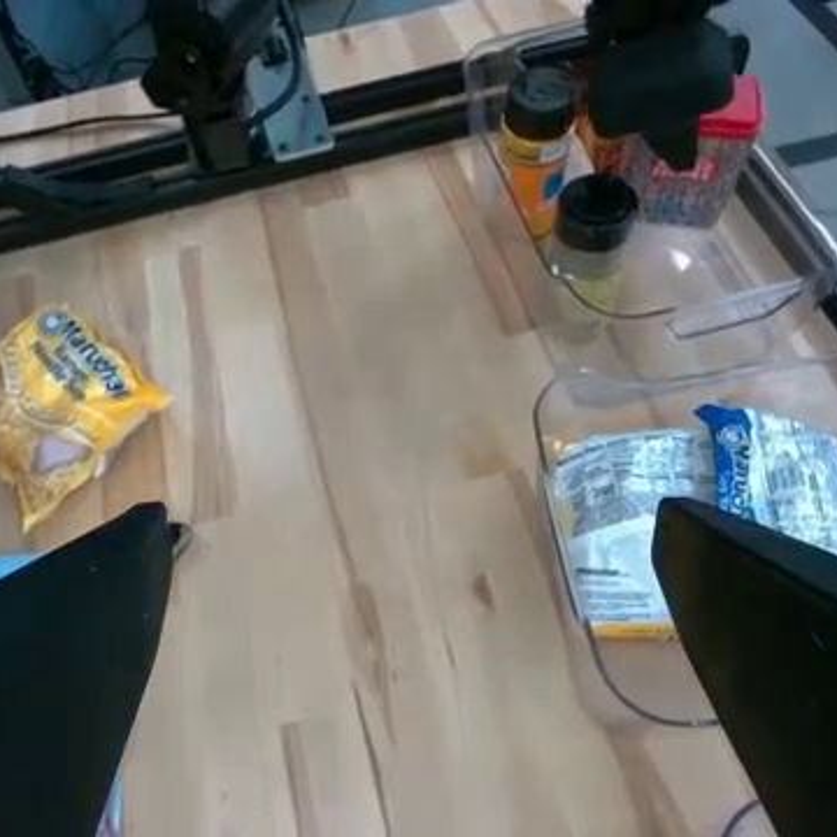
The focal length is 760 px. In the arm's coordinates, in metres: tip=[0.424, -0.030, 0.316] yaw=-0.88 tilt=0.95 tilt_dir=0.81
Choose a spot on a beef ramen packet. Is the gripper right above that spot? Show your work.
Beef ramen packet: pixel (52, 396)
Going straight down, the gripper lands at: (483, 801)
Gap right in the image ≈ -0.252 m
Gap up in the image ≈ 0.226 m
Image right, in the arm's axes = (cos(yaw), sin(yaw)) = (cos(-0.88), sin(-0.88)) = (0.637, -0.771)
Image up, in the arm's axes = (-sin(yaw), cos(yaw)) = (0.771, 0.637)
Move = gap right × image right + gap up × image up = -0.252 × (0.637, -0.771) + 0.226 × (0.771, 0.637) = (0.014, 0.338) m
Goal = tip + move = (0.424, -0.030) + (0.014, 0.338) = (0.438, 0.308) m
Distance to move = √(0.014² + 0.338²) = 0.338 m
Lined up (within 0.02 m)? 0.338 ≥ 0.02, so no
